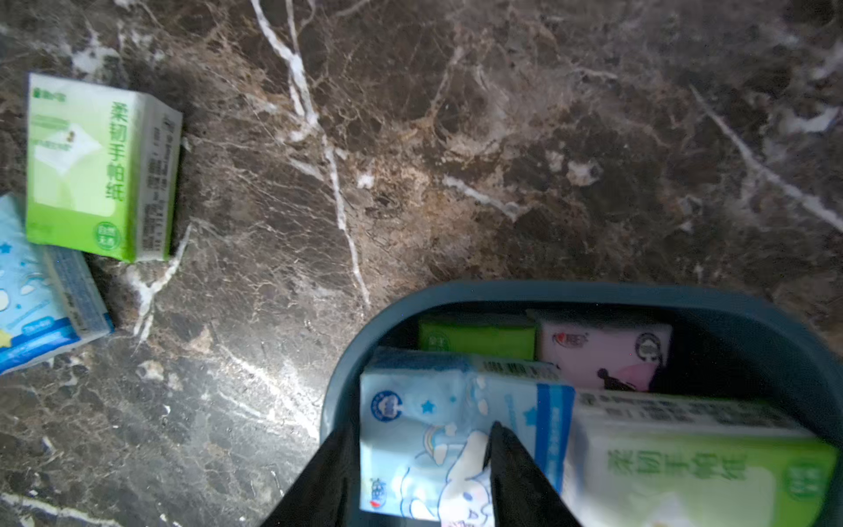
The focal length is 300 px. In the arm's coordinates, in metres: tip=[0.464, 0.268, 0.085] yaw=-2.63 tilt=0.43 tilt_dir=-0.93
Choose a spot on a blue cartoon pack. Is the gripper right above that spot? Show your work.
Blue cartoon pack: pixel (423, 410)
Going straight down, the gripper lands at: (419, 434)
Offset right in the image ≈ 0.002 m
Offset up in the image ≈ 0.007 m
Image right, in the arm's axes = (cos(yaw), sin(yaw)) = (cos(-2.63), sin(-2.63)) = (-0.872, -0.490)
Image up, in the arm's axes = (-sin(yaw), cos(yaw)) = (0.490, -0.872)
Move = offset right · image right + offset up · image up = 0.002 · (-0.872, -0.490) + 0.007 · (0.490, -0.872) = (0.002, -0.007) m
New position = tip + move = (0.464, 0.268) + (0.002, -0.007) = (0.466, 0.261) m
Distance to move = √(0.002² + (-0.007)²) = 0.007 m
Lined up (within 0.02 m)? 0.007 < 0.02, so yes
